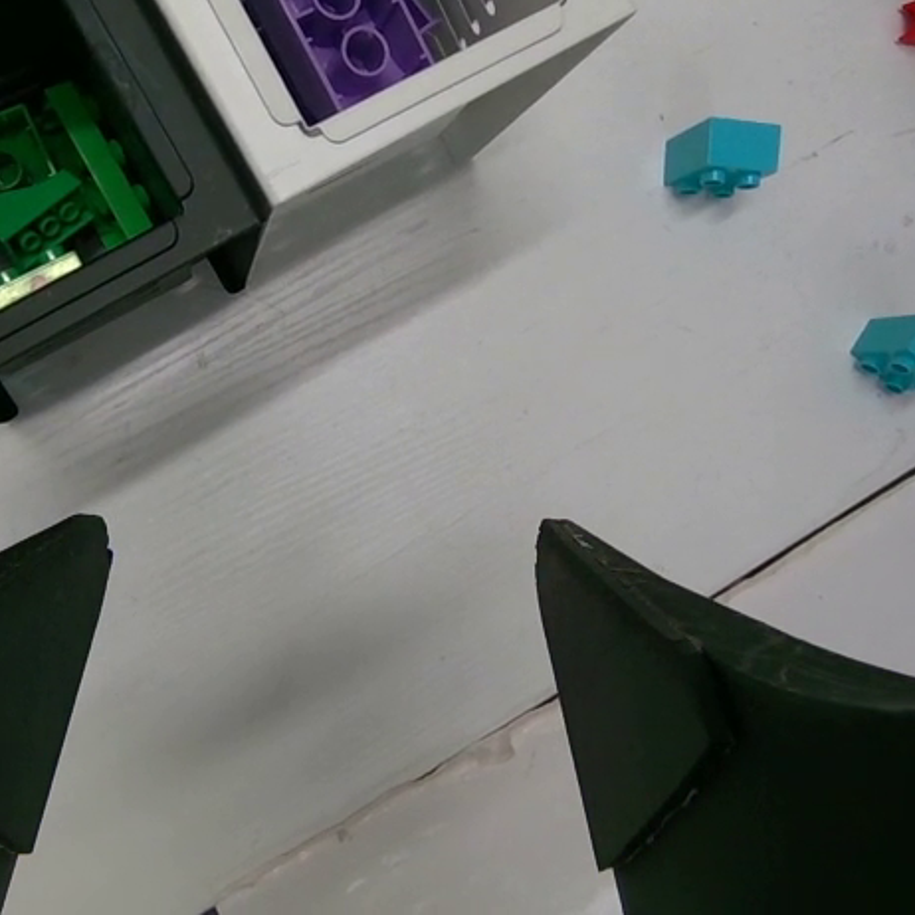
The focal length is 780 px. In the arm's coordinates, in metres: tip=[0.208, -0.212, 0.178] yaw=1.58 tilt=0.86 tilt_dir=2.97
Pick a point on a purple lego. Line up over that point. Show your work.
Purple lego: pixel (345, 24)
Spot straight below the gripper: (252, 470)
Error right in the picture ≈ 0.017 m
Error up in the picture ≈ 0.127 m
Picture right, in the arm's axes = (cos(yaw), sin(yaw)) = (cos(1.58), sin(1.58)) = (-0.009, 1.000)
Picture up, in the arm's axes = (-sin(yaw), cos(yaw)) = (-1.000, -0.009)
Move = error right · picture right + error up · picture up = 0.017 · (-0.009, 1.000) + 0.127 · (-1.000, -0.009) = (-0.127, 0.016) m
Target = tip + move = (0.208, -0.212) + (-0.127, 0.016) = (0.081, -0.196) m
Distance to move = √((-0.127)² + 0.016²) = 0.128 m
Lined up before moving (within 0.02 m)? 0.128 ≥ 0.02, so no
